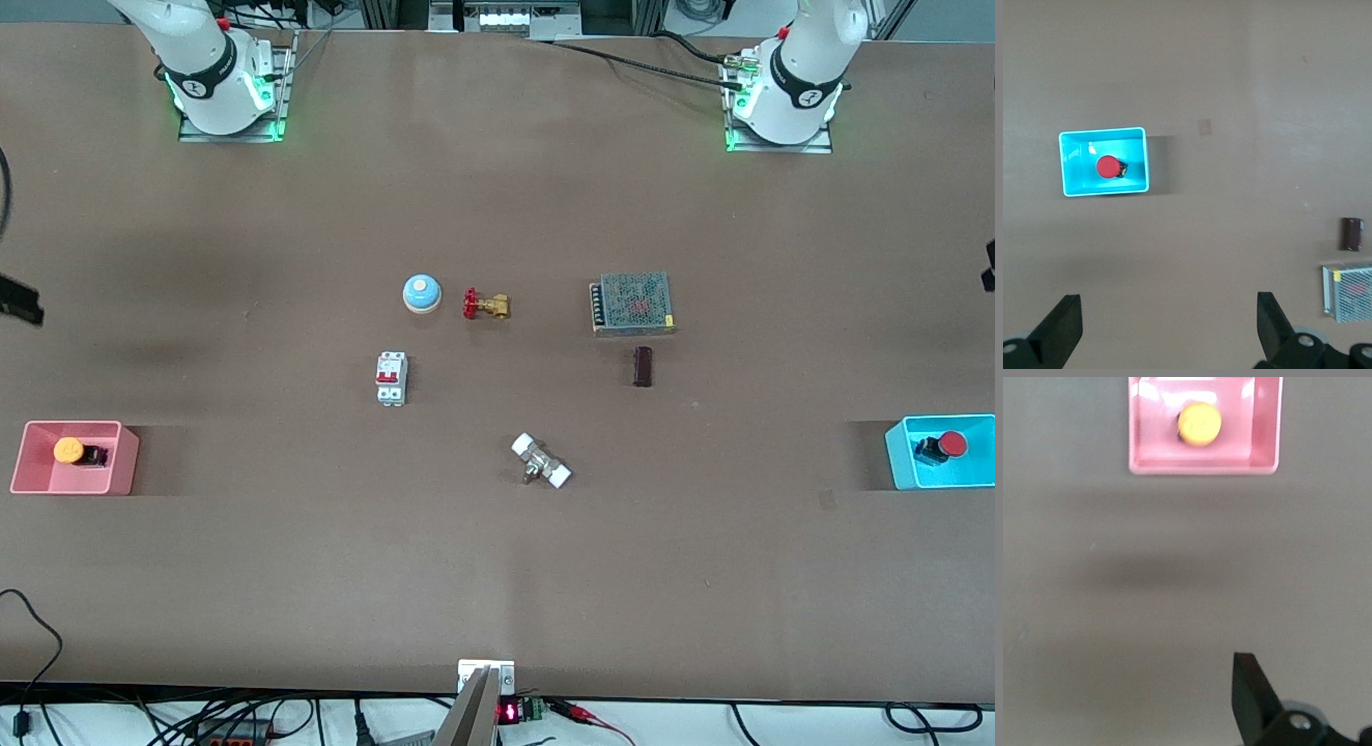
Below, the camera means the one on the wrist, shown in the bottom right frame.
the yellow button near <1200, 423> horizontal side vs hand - Right
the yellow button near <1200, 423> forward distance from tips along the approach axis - 0.222 meters
